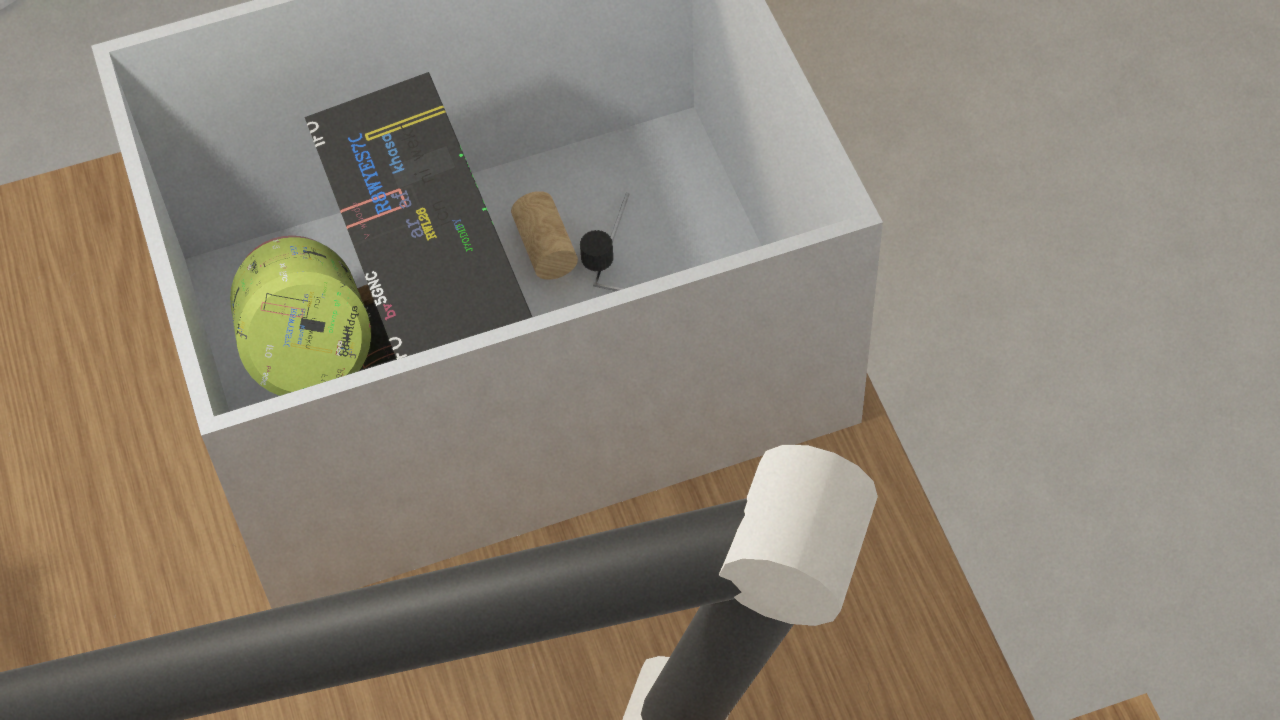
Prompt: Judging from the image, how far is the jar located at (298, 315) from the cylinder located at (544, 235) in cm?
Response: 26 cm.

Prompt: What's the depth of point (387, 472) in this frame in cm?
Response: 122 cm.

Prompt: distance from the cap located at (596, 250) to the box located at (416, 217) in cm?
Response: 22 cm.

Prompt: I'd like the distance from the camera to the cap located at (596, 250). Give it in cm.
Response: 143 cm.

